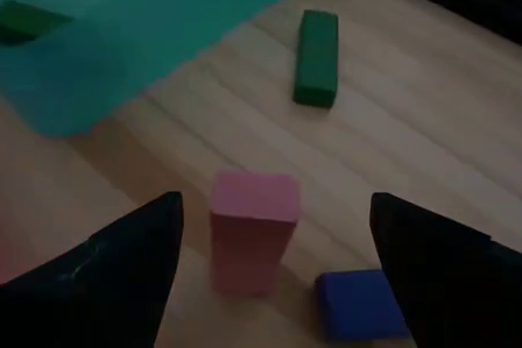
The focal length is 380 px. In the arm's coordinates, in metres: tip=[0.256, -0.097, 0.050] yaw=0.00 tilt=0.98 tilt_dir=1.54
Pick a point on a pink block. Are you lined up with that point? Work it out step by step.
Pink block: at (254, 228)
Where the gripper would land if lowered vertically: (280, 204)
Gap right in the image: about -0.007 m
Gap up in the image: about -0.006 m
Image right, in the arm's axes = (cos(yaw), sin(yaw)) = (cos(0.00), sin(0.00)) = (1.000, 0.000)
Image up, in the arm's axes = (-sin(yaw), cos(yaw)) = (0.000, 1.000)
Move = gap right * image right + gap up * image up = -0.007 * (1.000, 0.000) + (-0.006) * (0.000, 1.000) = (-0.007, -0.006) m
Target = tip + move = (0.256, -0.097) + (-0.007, -0.006) = (0.249, -0.103) m
Length of the move = sqrt((-0.007)^2 + (-0.006)^2) = 0.009 m
Lined up (within 0.02 m)? 0.009 < 0.02, so yes
